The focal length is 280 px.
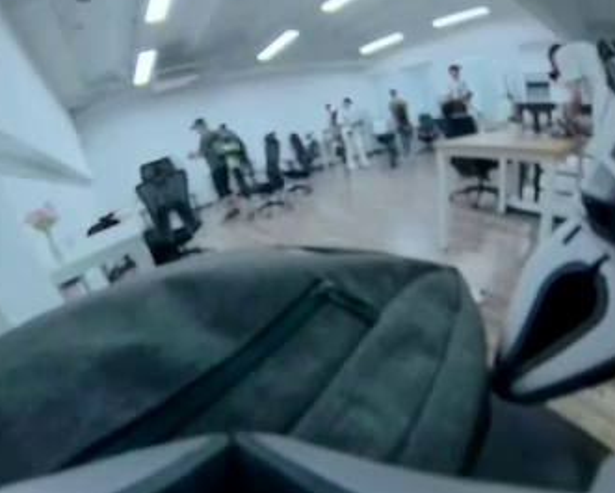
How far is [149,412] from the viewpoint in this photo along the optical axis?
9.2 cm

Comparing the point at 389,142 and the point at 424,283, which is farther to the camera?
the point at 389,142

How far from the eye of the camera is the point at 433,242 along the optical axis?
2.418 m

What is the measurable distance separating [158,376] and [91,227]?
121.74 inches

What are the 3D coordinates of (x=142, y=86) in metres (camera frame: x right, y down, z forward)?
(-2.671, -2.961, 4.127)

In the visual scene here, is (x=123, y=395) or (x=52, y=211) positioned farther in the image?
(x=52, y=211)

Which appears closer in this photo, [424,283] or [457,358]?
[457,358]

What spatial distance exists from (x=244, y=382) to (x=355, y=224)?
303.5cm

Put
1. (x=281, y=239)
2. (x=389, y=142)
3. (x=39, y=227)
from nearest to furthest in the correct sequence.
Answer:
1. (x=39, y=227)
2. (x=281, y=239)
3. (x=389, y=142)

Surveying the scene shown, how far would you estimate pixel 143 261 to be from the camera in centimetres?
119.6

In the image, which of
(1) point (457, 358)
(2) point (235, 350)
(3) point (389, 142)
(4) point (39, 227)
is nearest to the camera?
(2) point (235, 350)

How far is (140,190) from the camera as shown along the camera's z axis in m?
2.178

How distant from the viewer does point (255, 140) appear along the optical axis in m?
5.295

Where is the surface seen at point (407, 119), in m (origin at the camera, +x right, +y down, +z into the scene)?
(1.865, -2.286, 5.119)

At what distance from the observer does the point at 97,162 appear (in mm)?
3917

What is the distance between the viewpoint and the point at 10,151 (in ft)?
3.238

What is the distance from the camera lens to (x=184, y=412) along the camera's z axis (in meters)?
0.099

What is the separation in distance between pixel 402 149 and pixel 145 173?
14.946 feet

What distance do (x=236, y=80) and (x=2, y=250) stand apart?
5.497m

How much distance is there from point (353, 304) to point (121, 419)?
0.136m

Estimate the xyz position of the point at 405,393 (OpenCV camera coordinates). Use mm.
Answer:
(54, 72, 133)

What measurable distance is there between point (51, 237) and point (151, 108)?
14.258ft

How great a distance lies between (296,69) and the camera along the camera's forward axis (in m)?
5.488
